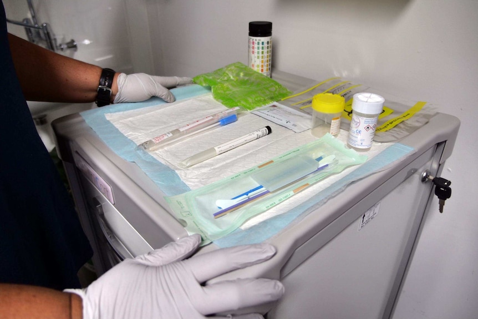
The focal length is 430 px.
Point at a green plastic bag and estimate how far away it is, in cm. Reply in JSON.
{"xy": [242, 86], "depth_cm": 79.2}
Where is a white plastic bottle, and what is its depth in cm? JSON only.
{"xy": [364, 120], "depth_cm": 58.7}
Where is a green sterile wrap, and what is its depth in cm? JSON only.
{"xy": [244, 180], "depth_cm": 55.9}
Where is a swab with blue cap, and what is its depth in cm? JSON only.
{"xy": [192, 128], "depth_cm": 66.7}
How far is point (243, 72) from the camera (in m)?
0.822
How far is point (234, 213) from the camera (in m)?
0.515
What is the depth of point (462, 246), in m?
0.780
